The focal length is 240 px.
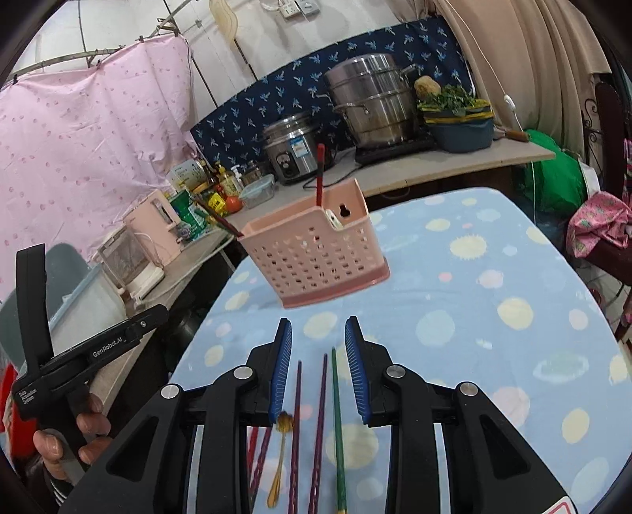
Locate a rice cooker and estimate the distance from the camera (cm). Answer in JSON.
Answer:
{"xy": [292, 150], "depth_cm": 83.4}

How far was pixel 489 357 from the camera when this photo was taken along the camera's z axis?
7.47 inches

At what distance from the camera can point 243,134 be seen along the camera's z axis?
1099mm

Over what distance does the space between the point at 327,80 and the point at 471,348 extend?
84.9cm

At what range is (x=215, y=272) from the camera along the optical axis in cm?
81.3

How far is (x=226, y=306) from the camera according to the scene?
49.5 centimetres

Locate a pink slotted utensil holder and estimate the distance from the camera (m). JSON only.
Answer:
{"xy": [316, 257], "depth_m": 0.337}

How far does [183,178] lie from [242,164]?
0.344 m

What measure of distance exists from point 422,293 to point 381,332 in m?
0.076

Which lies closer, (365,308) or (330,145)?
(365,308)

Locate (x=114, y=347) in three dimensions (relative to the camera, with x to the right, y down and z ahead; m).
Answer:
(-0.136, 0.055, 0.114)

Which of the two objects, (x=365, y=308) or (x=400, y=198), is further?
(x=400, y=198)

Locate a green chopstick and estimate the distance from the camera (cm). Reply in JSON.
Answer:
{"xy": [337, 415], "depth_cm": 22.0}

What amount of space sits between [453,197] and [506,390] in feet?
1.375

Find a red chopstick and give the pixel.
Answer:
(319, 174)

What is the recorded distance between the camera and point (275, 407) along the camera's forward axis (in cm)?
6.8

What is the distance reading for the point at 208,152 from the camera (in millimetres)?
1187

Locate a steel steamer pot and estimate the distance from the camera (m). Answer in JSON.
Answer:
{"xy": [371, 99], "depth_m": 0.604}

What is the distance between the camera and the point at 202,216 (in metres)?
0.912

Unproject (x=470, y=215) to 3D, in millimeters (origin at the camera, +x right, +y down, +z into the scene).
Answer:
(284, -94, 386)

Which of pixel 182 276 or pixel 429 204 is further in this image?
pixel 182 276

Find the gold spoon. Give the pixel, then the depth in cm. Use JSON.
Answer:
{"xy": [280, 454], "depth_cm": 20.3}

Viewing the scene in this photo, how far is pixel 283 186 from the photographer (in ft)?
3.256
